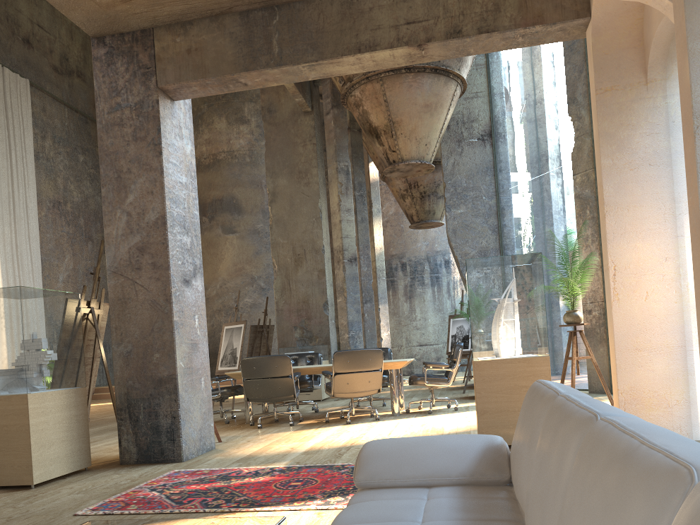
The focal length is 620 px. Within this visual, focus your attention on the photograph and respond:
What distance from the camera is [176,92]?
19.3 feet

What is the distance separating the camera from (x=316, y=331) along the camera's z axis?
12303 millimetres

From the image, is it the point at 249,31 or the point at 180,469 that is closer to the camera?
the point at 180,469

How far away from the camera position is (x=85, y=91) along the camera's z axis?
66.6 ft

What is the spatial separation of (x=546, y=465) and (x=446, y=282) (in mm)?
17427

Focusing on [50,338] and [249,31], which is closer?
[249,31]

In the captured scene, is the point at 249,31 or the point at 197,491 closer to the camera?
the point at 197,491

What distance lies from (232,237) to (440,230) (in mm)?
6479

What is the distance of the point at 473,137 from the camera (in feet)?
38.4

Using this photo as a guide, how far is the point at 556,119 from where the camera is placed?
27.0m

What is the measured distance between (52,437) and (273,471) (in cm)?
183

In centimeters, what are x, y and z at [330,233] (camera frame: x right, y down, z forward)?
(-67, -95, 2125)

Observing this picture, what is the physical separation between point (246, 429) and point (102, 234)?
14.6 m

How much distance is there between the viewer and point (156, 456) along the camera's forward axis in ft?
17.5

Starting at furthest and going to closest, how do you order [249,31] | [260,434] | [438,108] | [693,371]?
1. [693,371]
2. [438,108]
3. [260,434]
4. [249,31]

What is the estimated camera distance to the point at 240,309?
1946 centimetres

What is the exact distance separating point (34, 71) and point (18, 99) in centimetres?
149

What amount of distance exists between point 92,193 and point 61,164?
155 centimetres

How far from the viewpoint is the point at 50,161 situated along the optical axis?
18.0m

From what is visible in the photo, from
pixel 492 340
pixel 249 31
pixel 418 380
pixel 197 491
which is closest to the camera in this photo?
pixel 197 491

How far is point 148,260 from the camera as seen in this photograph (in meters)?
5.56

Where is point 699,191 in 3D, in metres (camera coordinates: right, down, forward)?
(1.67, -0.33, 3.03)

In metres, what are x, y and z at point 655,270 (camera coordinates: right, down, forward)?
(2.36, 0.07, 4.83)
